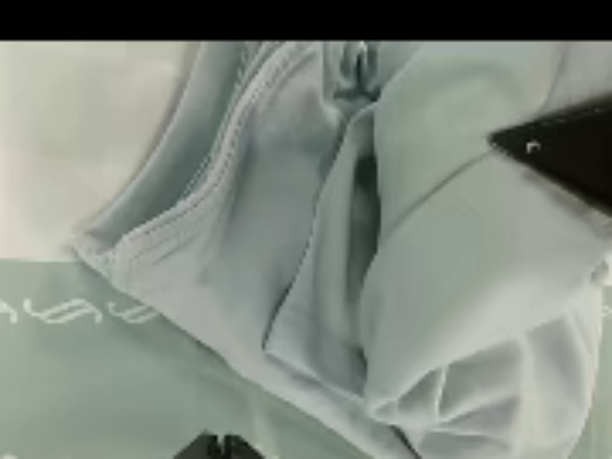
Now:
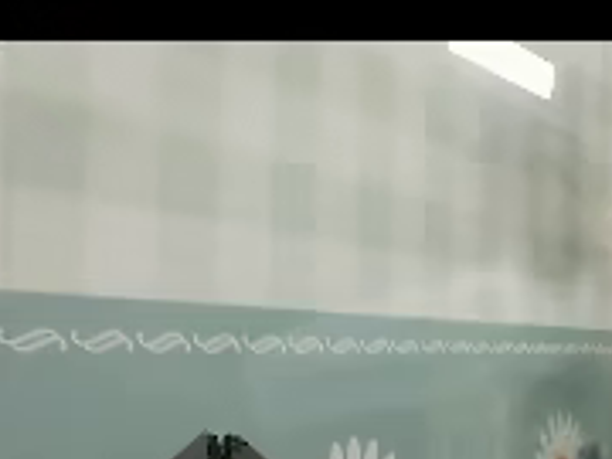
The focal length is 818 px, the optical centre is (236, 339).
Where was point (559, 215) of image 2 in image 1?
out of view
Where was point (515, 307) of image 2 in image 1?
out of view
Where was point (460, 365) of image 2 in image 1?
out of view
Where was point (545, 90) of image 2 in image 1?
out of view
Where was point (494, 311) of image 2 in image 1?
out of view
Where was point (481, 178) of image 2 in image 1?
out of view
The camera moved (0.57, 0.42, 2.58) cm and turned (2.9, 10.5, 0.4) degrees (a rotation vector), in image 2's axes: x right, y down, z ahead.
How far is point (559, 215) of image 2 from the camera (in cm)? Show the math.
In image 1: out of view, so can't triangulate
Estimated depth ≈ 68.1 cm
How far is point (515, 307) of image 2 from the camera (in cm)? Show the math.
In image 1: out of view, so can't triangulate
Estimated depth ≈ 62.3 cm
